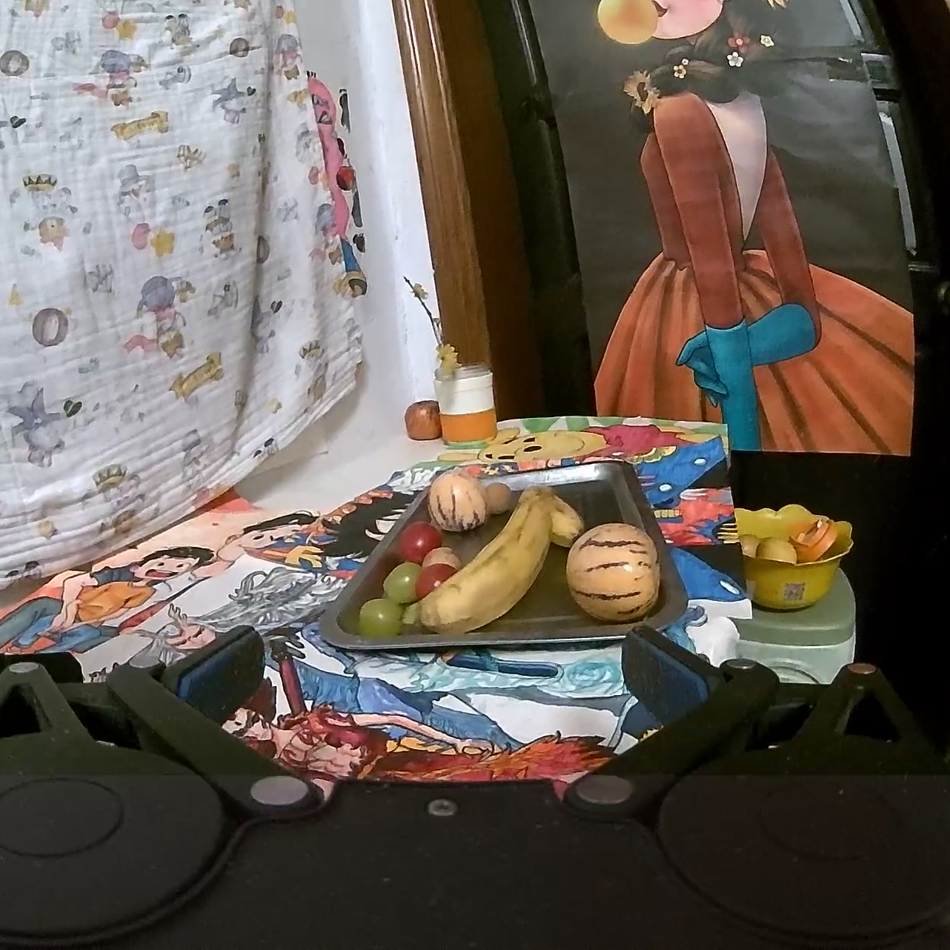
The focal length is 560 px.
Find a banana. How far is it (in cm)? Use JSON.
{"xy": [504, 570], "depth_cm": 30.2}
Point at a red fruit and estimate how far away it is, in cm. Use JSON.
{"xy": [418, 540], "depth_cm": 39.1}
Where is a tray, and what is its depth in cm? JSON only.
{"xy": [603, 490], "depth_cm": 47.6}
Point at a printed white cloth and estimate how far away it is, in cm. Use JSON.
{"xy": [104, 278], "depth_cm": 40.7}
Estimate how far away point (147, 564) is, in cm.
45.7
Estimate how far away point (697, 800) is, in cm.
5.0
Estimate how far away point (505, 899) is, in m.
0.040
